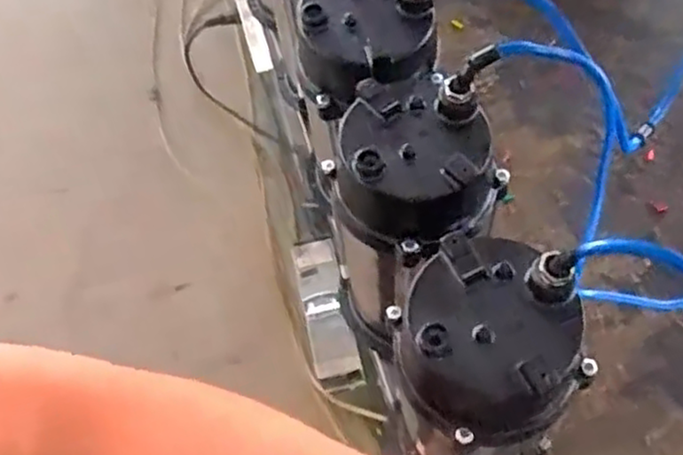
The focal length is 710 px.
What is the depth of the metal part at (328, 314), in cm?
143.4
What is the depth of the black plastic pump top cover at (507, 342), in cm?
44.7
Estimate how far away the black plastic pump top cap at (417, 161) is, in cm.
51.9
